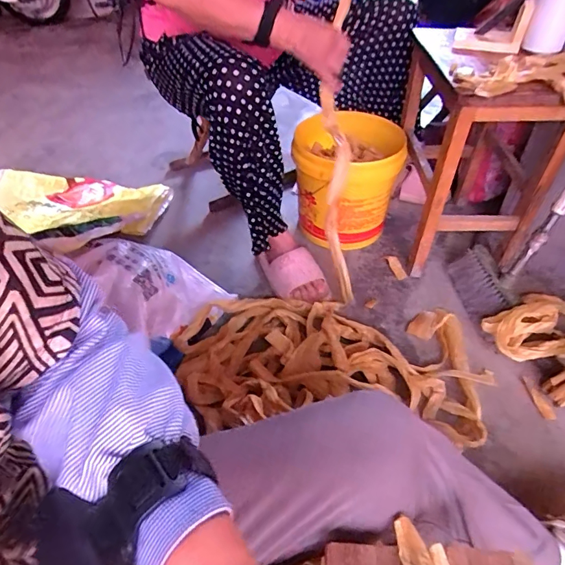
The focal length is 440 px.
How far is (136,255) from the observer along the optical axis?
2.424 ft

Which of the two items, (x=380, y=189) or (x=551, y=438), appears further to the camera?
(x=380, y=189)

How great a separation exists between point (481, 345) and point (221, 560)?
77.3cm

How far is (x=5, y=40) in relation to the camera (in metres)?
2.115

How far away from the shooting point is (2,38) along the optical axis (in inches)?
83.57

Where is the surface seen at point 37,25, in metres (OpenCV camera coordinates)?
(-1.223, -1.282, 2.173)

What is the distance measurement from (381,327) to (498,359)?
22.5 cm

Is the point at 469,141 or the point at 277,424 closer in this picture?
the point at 277,424

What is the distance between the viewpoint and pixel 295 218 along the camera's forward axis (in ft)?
4.032

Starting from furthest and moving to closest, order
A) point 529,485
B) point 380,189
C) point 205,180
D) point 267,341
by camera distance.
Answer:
point 205,180 > point 380,189 > point 267,341 > point 529,485

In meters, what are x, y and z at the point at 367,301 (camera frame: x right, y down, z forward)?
(0.181, 0.041, 0.924)

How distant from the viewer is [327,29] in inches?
30.18

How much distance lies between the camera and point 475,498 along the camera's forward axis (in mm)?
428

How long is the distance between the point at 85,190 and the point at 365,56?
0.769 metres

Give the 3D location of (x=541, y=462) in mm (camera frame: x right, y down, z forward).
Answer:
(416, 289, 697)

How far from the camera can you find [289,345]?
787mm

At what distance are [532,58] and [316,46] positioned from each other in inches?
14.50

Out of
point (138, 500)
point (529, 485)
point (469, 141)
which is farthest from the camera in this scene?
point (469, 141)

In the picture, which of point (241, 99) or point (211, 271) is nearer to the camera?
point (241, 99)

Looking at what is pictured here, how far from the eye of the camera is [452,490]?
15.84 inches

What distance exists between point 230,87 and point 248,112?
0.045 metres

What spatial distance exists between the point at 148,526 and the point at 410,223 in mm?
1006

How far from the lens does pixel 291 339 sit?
32.18 inches
